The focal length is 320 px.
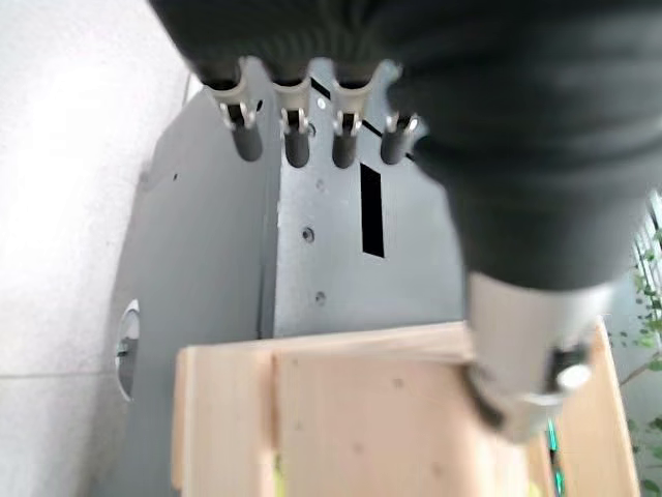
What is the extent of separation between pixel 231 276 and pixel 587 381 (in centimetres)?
42.1

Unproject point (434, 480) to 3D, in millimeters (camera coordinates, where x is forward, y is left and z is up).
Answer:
(79, -23, -52)

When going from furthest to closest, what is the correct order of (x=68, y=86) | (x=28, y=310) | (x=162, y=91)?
(x=162, y=91)
(x=68, y=86)
(x=28, y=310)

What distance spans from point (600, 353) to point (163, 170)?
62.4 cm

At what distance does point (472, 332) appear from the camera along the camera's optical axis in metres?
0.08

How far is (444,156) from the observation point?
2.35 inches

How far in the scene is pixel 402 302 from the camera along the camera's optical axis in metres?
0.33

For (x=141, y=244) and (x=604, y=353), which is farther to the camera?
(x=141, y=244)

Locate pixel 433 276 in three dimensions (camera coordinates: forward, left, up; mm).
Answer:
(396, -116, -12)

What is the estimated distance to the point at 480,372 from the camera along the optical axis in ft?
0.26

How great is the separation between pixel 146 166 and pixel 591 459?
0.80 m

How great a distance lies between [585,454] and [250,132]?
478 millimetres

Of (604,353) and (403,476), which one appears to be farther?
(604,353)

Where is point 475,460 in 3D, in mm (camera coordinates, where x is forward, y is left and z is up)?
(76, -32, -45)

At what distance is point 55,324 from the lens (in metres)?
0.47

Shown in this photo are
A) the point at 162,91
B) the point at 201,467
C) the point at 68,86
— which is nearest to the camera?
the point at 201,467

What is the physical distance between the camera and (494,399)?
0.08 m

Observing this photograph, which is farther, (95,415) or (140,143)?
(140,143)

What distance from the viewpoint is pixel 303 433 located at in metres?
0.11

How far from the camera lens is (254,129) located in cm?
13.7

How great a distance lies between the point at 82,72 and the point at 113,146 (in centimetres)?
13.1

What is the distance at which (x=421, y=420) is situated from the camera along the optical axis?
0.270 ft

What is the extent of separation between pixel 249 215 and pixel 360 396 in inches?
8.12
